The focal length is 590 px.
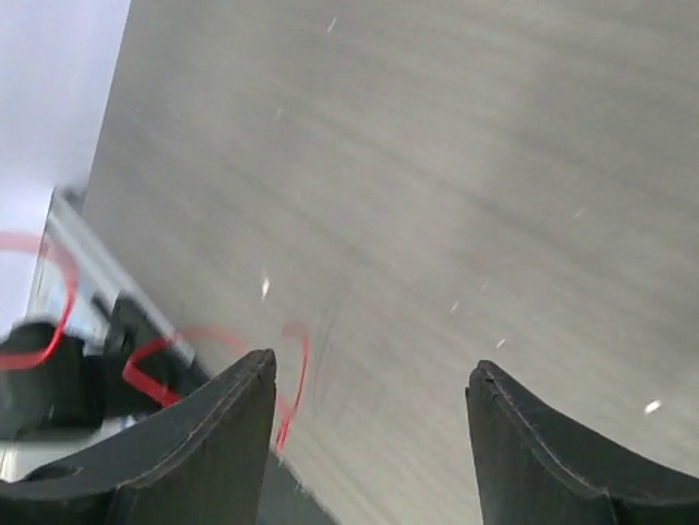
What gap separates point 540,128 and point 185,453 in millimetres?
260

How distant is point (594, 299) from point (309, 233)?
20.1cm

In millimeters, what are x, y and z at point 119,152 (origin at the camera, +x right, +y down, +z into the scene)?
(-228, -109, 601)

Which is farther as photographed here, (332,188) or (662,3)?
(332,188)

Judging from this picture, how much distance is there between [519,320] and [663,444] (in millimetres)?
88

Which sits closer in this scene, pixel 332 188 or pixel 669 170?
pixel 669 170

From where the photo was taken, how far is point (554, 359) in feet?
0.932

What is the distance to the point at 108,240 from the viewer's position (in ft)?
2.014

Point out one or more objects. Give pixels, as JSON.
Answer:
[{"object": "red cable", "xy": [303, 371]}]

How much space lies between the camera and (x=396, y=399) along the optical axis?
35.2cm

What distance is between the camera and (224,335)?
0.474 meters

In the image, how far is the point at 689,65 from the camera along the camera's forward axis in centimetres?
24.8

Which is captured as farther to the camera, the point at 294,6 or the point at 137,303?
the point at 137,303

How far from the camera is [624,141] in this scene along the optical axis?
265mm

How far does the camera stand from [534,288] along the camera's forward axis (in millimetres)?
293

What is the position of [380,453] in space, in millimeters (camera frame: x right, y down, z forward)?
(19, 119, 360)

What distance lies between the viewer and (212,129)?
491 mm

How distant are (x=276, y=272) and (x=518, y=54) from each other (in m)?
0.221
